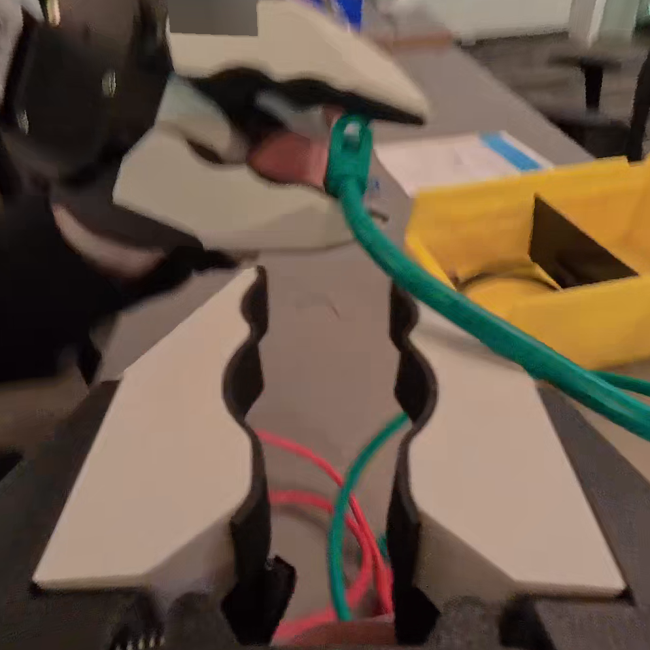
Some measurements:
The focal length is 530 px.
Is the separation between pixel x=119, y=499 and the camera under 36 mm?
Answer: no
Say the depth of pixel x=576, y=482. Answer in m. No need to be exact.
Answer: I'd say 0.07 m.
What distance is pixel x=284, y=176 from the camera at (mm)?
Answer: Maybe 215 mm.
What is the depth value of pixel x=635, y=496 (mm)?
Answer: That's 73 mm.
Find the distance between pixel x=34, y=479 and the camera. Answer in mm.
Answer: Its depth is about 75 mm.
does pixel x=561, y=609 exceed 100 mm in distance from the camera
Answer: no
